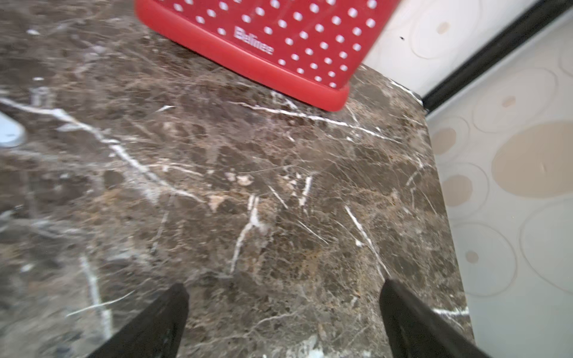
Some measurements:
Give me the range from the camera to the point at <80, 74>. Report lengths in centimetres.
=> 19.5
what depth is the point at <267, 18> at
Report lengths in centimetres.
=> 20.4
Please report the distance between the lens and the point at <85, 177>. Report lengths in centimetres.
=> 16.4
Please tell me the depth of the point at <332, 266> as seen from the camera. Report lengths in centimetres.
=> 20.7
